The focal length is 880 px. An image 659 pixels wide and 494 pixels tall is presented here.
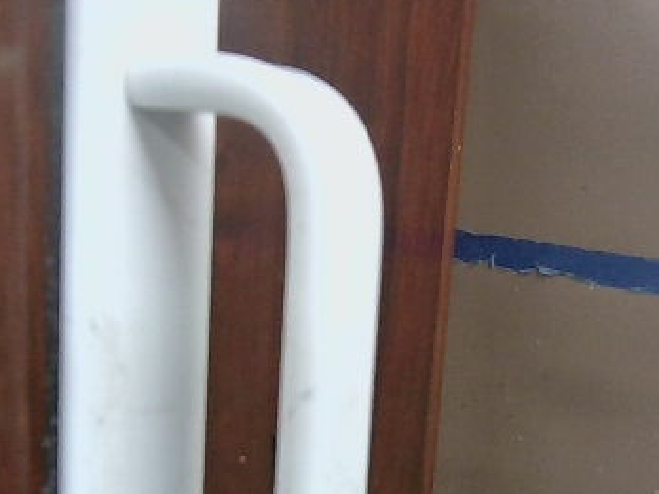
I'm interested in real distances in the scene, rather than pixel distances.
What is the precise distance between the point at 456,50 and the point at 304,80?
0.447 ft

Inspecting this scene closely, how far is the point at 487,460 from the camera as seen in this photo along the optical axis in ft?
0.872

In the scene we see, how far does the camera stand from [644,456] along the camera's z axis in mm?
242

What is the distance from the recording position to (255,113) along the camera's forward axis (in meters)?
0.122

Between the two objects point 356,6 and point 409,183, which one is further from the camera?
point 409,183

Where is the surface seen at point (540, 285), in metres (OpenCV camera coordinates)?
(0.062, 0.011, 0.255)

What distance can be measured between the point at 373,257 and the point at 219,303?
0.053 meters

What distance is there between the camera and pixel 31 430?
13.5 centimetres

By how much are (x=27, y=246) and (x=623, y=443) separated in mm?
180

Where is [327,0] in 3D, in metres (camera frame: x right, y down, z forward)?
(0.000, -0.051, 0.184)

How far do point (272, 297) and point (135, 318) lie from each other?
37mm

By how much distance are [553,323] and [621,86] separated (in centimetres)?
7.0

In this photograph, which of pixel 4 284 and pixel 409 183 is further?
pixel 409 183

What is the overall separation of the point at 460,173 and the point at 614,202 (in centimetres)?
4.7

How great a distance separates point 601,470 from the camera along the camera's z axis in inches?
9.78

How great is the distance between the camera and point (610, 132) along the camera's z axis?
0.798 ft

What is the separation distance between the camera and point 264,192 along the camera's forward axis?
166 mm

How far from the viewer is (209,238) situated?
0.158m

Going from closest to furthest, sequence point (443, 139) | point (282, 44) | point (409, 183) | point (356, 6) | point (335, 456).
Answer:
point (335, 456) < point (282, 44) < point (356, 6) < point (409, 183) < point (443, 139)

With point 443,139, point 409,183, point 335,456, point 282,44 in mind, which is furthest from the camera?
point 443,139

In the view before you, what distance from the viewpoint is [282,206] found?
17.0cm

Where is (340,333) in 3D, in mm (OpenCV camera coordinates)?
(2, 12, 119)

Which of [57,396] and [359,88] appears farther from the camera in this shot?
[359,88]
